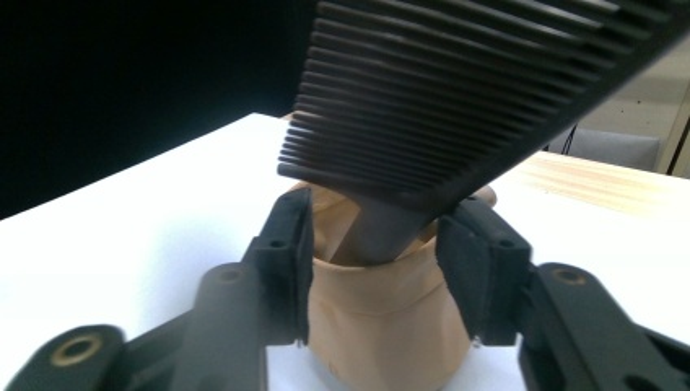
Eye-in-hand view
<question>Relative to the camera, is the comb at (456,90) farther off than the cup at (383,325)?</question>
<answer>Nope</answer>
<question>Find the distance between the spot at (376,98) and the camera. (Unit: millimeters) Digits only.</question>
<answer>63</answer>
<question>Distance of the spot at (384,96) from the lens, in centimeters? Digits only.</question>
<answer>6.3</answer>
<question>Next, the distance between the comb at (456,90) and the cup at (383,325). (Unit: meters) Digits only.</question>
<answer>0.089</answer>
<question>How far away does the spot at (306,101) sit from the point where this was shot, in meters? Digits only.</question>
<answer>0.068</answer>
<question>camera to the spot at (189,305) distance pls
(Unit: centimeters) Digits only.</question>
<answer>21.6</answer>
